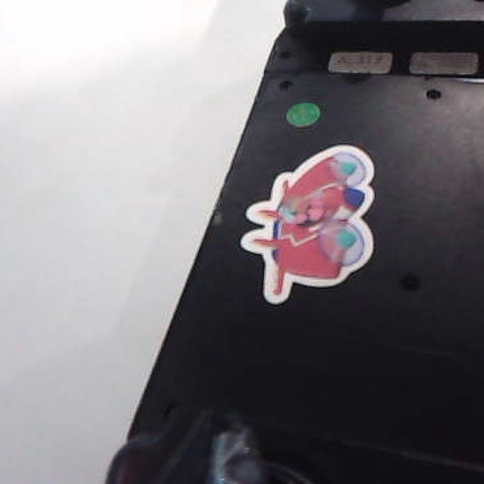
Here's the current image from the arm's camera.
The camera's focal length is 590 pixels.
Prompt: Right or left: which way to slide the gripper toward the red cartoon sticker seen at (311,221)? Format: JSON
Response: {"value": "right"}

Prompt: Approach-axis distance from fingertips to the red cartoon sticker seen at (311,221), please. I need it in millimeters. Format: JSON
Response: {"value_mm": 67}

